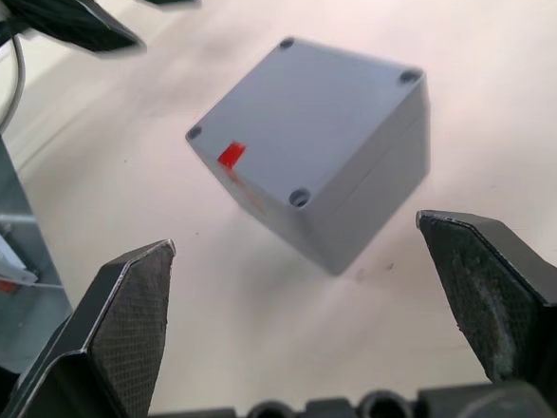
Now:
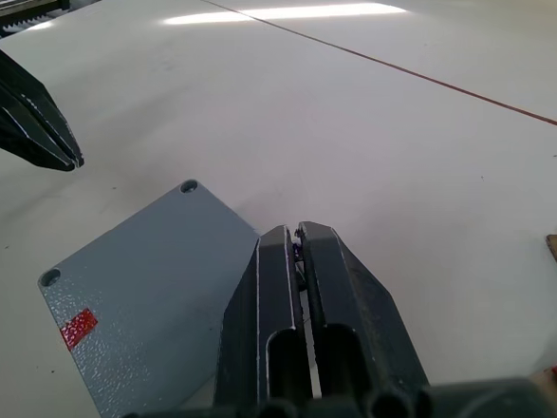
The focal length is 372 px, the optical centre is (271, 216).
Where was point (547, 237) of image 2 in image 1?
out of view
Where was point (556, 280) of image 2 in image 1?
out of view
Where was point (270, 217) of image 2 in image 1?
hidden
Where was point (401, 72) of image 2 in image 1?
out of view
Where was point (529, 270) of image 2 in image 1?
out of view
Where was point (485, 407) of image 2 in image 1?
on the gripper
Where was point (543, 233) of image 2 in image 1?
out of view
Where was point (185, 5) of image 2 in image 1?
out of view
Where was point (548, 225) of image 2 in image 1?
out of view
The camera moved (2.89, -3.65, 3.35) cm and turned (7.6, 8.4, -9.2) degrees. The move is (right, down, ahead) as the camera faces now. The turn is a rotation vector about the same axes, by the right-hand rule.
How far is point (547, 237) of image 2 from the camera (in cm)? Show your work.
Same point in image 1: out of view, so can't triangulate
Depth ≈ 17.5 cm
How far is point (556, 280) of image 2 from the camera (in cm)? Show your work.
Same point in image 1: out of view, so can't triangulate
Depth ≈ 16.3 cm
